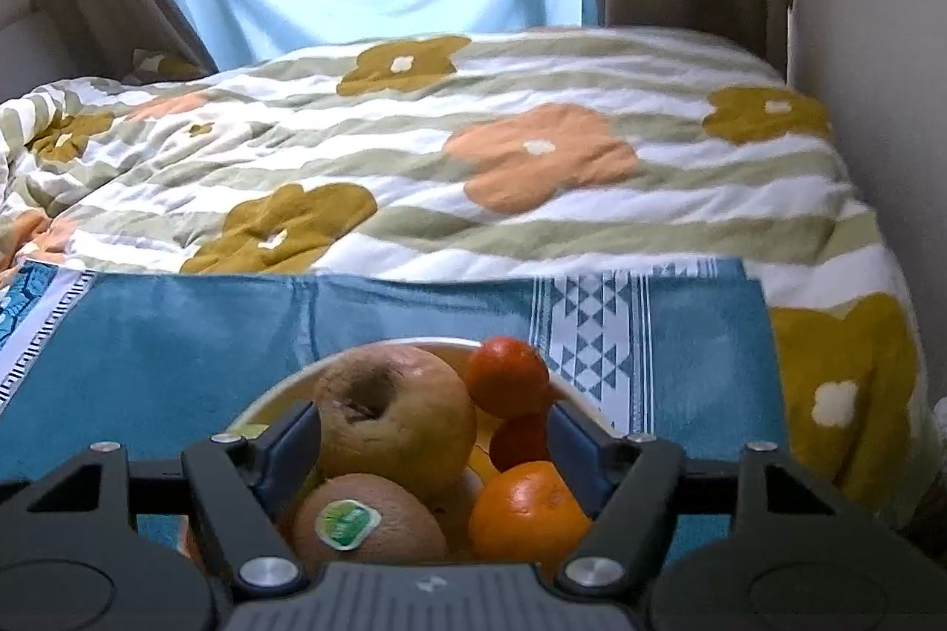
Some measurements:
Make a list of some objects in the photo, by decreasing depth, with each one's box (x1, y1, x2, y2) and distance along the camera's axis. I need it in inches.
white bowl: [180, 337, 609, 557]; 10.7 in
orange fruit: [464, 336, 551, 420]; 9.2 in
orange fruit: [489, 413, 550, 472]; 9.1 in
yellow apple: [313, 344, 477, 503]; 8.5 in
orange fruit: [468, 461, 591, 577]; 7.6 in
brown kiwi: [293, 474, 447, 575]; 6.7 in

